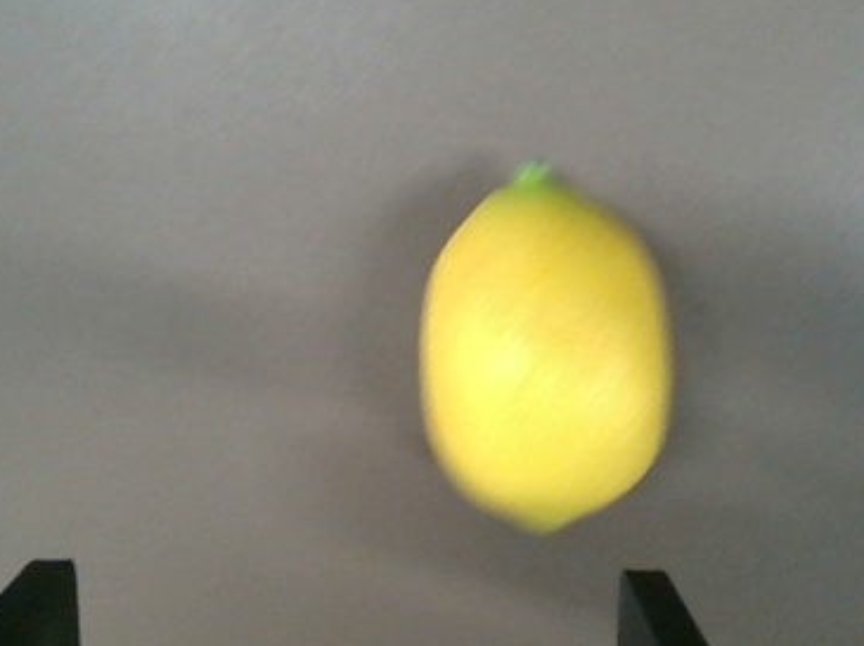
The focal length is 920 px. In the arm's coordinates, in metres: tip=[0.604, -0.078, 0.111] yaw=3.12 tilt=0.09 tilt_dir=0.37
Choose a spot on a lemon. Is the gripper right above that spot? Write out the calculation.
Lemon: at (545, 315)
Going straight down, the gripper lands at: (405, 426)
Offset right in the image ≈ 0.039 m
Offset up in the image ≈ 0.043 m
Image right, in the arm's axes = (cos(yaw), sin(yaw)) = (cos(3.12), sin(3.12)) = (-1.000, 0.022)
Image up, in the arm's axes = (-sin(yaw), cos(yaw)) = (-0.022, -1.000)
Move = offset right × image right + offset up × image up = 0.039 × (-1.000, 0.022) + 0.043 × (-0.022, -1.000) = (-0.040, -0.042) m
New position = tip + move = (0.604, -0.078) + (-0.040, -0.042) = (0.564, -0.120) m
Distance to move = √((-0.040)² + (-0.042)²) = 0.058 m
Lined up (within 0.02 m)? 0.058 ≥ 0.02, so no
